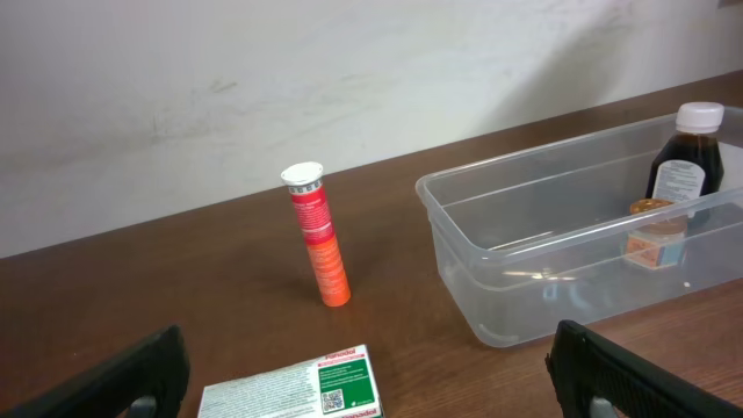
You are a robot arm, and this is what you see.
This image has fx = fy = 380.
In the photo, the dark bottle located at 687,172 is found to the right of the gripper.
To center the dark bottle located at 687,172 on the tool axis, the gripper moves 29.2 cm right and 4.9 cm down.
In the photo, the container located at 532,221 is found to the right of the gripper.
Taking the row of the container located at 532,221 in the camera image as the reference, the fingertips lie below it.
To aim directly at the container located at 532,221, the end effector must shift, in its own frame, down.
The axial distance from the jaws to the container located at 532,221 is 27.1 cm.
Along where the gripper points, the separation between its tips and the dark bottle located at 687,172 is 25.6 cm.
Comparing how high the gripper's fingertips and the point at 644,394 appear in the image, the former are higher.
